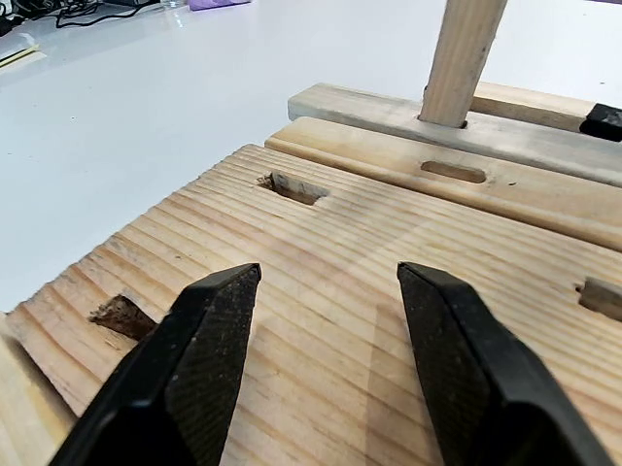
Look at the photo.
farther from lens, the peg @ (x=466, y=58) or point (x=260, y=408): the peg @ (x=466, y=58)
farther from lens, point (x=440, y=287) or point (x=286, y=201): point (x=286, y=201)
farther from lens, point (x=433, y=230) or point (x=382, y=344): point (x=433, y=230)
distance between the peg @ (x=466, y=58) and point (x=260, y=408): 18.7 cm
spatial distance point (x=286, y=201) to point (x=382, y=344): 8.3 cm
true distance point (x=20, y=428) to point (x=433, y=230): 15.9 cm
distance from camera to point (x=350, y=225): 13.3 cm
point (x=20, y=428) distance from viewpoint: 8.7 cm
